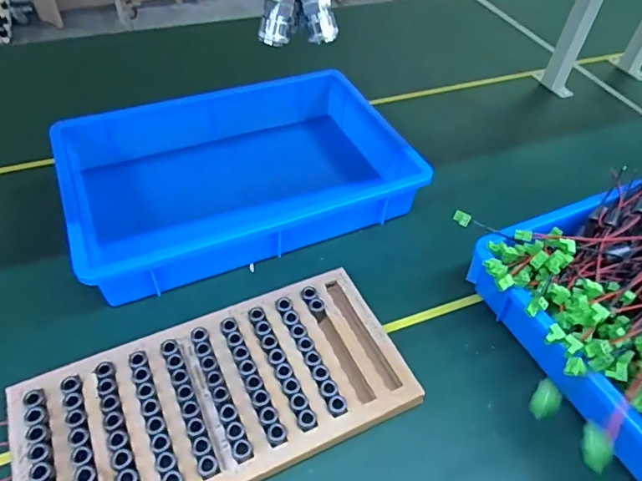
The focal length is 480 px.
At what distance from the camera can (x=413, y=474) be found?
0.45m

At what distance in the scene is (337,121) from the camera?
2.573ft

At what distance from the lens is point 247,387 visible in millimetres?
462

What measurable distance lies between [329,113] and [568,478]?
60.0 centimetres

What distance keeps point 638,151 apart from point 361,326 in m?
0.54

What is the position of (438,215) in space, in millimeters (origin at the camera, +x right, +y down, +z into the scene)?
(161, -34, 658)

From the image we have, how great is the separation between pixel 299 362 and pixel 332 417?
0.203ft

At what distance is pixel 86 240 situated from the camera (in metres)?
0.53

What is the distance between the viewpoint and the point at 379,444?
0.46m

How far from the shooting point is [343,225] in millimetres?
619

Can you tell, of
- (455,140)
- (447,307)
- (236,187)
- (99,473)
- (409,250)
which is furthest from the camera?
(455,140)

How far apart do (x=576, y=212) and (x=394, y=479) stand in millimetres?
368

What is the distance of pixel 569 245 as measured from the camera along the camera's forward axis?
1.667ft

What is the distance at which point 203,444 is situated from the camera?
0.42 meters

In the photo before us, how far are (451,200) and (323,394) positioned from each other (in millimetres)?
355

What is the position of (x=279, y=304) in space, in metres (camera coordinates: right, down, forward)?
(-0.045, 0.070, 0.522)

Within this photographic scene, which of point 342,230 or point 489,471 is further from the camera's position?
point 342,230

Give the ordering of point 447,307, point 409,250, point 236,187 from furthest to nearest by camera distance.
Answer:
1. point 236,187
2. point 409,250
3. point 447,307

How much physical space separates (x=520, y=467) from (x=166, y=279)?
40.8 cm

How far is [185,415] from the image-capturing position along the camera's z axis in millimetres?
438

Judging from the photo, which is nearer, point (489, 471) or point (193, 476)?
point (193, 476)

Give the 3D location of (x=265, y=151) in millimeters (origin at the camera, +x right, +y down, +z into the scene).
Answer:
(-87, -139, 751)

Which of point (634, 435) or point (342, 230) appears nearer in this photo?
point (634, 435)
